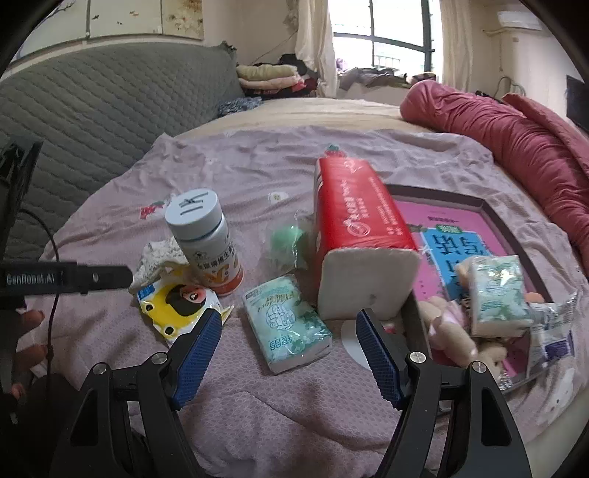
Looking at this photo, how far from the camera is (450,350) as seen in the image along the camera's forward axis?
128 mm

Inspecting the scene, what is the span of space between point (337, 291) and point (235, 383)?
110mm

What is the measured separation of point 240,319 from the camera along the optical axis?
20.6cm

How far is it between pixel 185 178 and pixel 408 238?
47.3 cm

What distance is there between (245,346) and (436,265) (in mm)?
226

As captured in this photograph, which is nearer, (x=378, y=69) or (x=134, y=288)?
(x=134, y=288)

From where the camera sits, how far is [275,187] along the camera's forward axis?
38.8 centimetres

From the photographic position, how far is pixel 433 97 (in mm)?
725

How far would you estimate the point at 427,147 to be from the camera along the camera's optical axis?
0.550 meters

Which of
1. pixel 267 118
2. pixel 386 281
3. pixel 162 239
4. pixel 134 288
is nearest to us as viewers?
pixel 386 281

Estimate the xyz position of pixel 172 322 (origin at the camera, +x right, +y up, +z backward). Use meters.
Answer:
(-0.108, -0.064, -0.180)

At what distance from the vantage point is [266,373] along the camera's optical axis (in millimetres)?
163

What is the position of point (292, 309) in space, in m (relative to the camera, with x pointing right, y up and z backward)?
(0.001, -0.048, -0.183)

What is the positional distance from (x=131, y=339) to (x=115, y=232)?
22.4cm

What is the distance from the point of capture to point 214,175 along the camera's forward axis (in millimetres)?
456

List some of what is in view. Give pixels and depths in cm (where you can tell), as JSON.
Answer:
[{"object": "pale green tissue pack", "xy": [287, 324], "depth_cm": 17.2}, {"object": "red tissue brick", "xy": [361, 235], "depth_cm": 15.1}, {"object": "rolled crimson quilt", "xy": [515, 121]}, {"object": "clear wrapper", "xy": [287, 243]}, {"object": "plush toy", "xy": [445, 327], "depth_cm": 13.3}]

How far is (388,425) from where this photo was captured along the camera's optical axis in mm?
121

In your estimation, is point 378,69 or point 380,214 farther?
point 378,69
